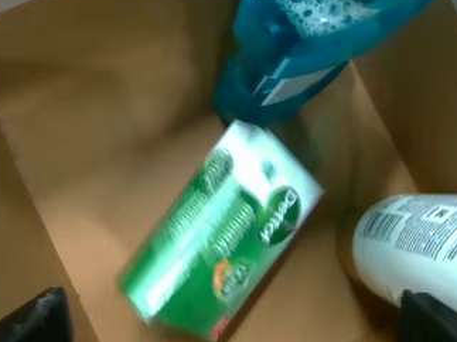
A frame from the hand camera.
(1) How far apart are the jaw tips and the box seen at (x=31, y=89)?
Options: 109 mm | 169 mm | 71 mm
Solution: 169 mm
